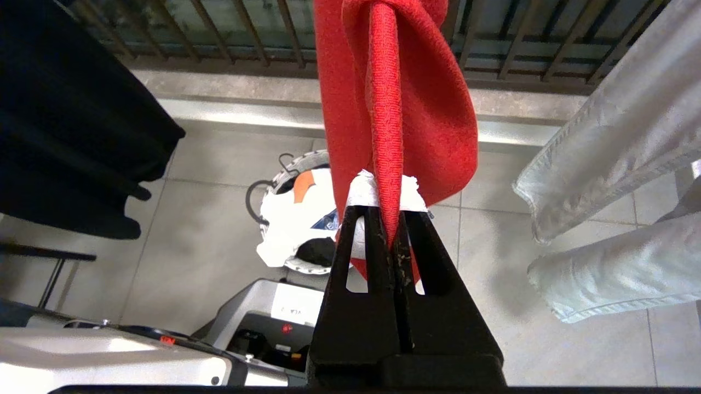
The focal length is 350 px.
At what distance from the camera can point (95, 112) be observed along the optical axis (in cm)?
68.0

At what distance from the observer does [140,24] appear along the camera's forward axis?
1185 millimetres

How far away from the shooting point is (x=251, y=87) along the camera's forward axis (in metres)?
1.263

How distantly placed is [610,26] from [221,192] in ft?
4.565

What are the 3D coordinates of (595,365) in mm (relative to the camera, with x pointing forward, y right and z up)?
(1042, 732, -495)

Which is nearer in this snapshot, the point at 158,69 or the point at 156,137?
the point at 156,137

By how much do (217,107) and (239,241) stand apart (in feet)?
1.725

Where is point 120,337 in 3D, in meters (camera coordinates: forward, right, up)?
(0.414, -0.267, -0.163)

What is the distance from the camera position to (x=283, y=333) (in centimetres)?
99.3

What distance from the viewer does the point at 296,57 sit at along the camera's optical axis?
3.845 feet

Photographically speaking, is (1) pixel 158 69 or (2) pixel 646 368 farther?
(1) pixel 158 69

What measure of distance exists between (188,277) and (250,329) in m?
0.496

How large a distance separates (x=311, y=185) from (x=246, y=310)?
40.3 cm

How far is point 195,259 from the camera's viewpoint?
1.392 m

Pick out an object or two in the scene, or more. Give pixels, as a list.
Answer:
- garment (438,109)
- laundry basket (290,169)

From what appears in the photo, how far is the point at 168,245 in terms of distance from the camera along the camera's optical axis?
56.36 inches

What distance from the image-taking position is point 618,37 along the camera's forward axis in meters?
0.907

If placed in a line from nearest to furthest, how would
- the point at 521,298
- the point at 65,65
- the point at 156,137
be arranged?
the point at 65,65 → the point at 156,137 → the point at 521,298
